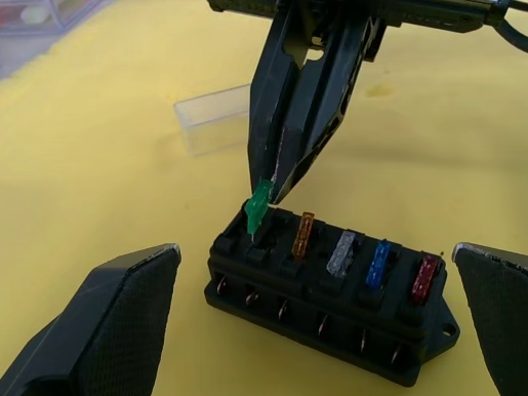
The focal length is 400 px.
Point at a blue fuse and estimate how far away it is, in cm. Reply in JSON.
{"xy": [377, 267], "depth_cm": 15.1}
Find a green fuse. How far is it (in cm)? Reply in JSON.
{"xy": [256, 204], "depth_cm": 14.9}
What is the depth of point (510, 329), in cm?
7.8
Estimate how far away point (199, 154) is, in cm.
26.4
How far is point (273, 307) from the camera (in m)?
0.170
